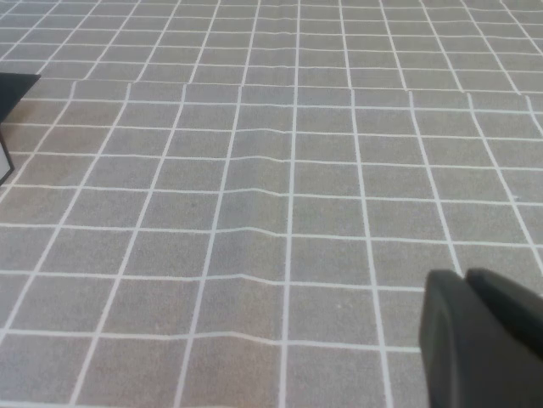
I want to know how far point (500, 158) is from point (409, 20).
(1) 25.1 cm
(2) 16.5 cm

(1) 25.1 cm

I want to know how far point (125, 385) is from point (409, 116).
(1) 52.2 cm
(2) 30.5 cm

(2) 30.5 cm

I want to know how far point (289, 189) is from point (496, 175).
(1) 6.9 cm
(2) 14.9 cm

(2) 14.9 cm

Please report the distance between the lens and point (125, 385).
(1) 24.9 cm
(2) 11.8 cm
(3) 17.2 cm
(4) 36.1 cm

(1) 24.9 cm

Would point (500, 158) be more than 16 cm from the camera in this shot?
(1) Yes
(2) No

(1) Yes

